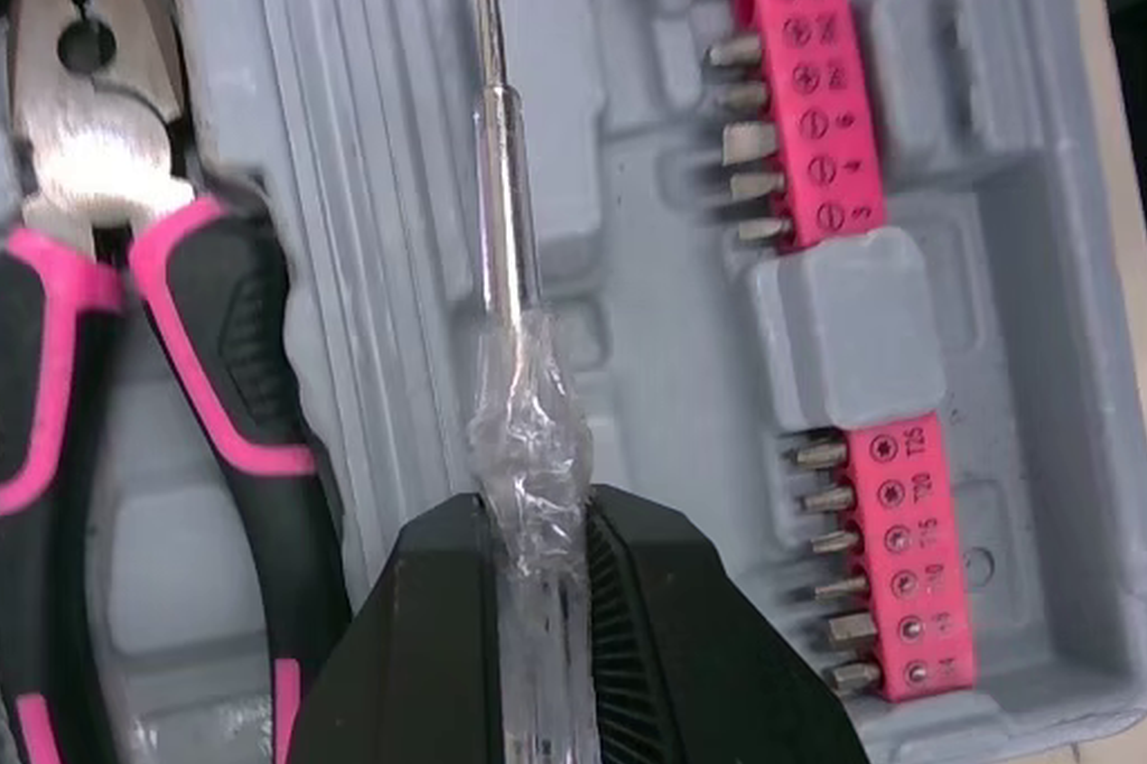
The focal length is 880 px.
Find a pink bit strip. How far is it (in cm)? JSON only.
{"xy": [79, 285], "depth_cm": 13.3}
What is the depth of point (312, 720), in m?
0.07
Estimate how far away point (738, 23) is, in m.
0.15
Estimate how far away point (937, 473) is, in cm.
14.4
